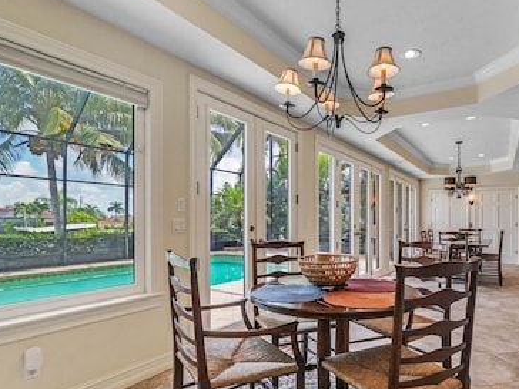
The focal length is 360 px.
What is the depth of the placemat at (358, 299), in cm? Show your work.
Endpoints: (322, 298), (394, 302)
Real span ≈ 33.9 cm
Span in the image = sqrt((394 - 322)^2 + (302 - 298)^2) = 72 px
Depth = focal length * real span / span in the image = 360 * 33.9 / 72 = 169.5 cm
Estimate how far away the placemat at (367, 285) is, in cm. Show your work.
Endpoints: (346, 284), (395, 285)
Real span ≈ 27.8 cm
Span in the image = sqrt((395 - 346)^2 + (285 - 284)^2) = 49 px
Depth = focal length * real span / span in the image = 360 * 27.8 / 49 = 204.2 cm
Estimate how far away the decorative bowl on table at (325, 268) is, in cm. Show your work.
Endpoints: (300, 268), (357, 268)
Real span ≈ 31.2 cm
Span in the image = 357 - 300 = 57 px
Depth = focal length * real span / span in the image = 360 * 31.2 / 57 = 197.1 cm
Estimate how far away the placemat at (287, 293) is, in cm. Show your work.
Endpoints: (250, 293), (324, 293)
Real span ≈ 37.8 cm
Span in the image = 324 - 250 = 74 px
Depth = focal length * real span / span in the image = 360 * 37.8 / 74 = 183.9 cm
